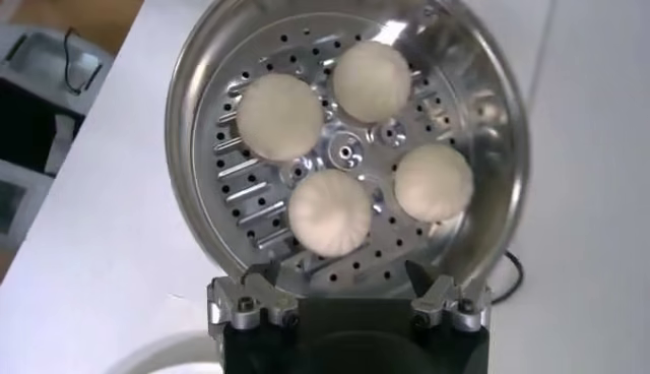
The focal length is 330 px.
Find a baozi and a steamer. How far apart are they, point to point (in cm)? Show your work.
Baozi: pixel (328, 210), depth ≈ 26.8 cm
Steamer: pixel (193, 82), depth ≈ 25.2 cm
Offset across the image ≈ 14.2 cm
Depth offset = 26.8 − 25.2 = 1.6 cm
Straight-line distance = √(offset across the image² + depth offset²) = √(14.2² + 1.6²) = 14.3 cm
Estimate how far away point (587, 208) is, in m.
0.554
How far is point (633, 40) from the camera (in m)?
0.617
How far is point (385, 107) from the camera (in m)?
0.308
